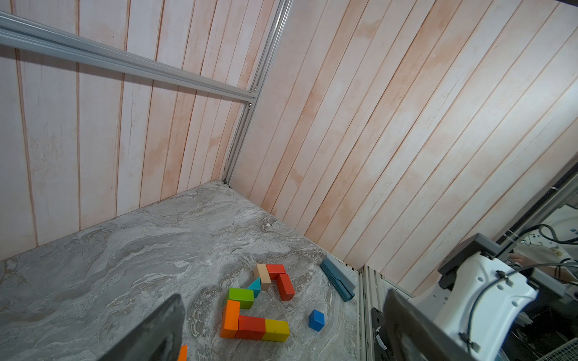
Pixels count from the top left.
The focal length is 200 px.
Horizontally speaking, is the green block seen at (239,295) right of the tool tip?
No
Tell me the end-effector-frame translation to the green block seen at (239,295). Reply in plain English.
In the end effector's own frame, reaching the green block seen at (239,295) takes a move of 10.2 centimetres to the left, 33.9 centimetres down and 24.8 centimetres forward.
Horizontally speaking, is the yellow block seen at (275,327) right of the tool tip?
No
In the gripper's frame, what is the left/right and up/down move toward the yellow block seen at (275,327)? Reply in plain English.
Shift 1.7 centimetres to the left and 37.7 centimetres down.
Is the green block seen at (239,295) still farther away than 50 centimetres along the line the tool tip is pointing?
No
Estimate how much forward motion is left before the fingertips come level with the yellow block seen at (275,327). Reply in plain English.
20.2 centimetres more.
